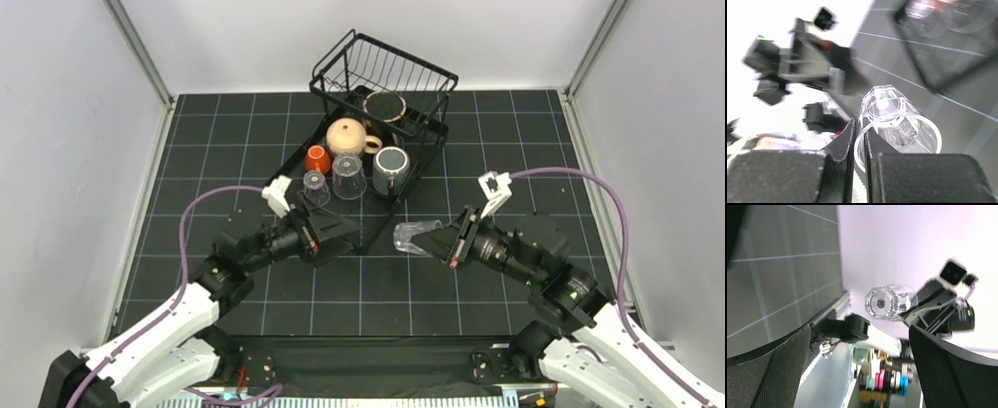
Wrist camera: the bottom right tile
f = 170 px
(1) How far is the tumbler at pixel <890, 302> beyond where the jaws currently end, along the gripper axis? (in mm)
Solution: 61
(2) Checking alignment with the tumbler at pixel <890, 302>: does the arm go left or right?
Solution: right
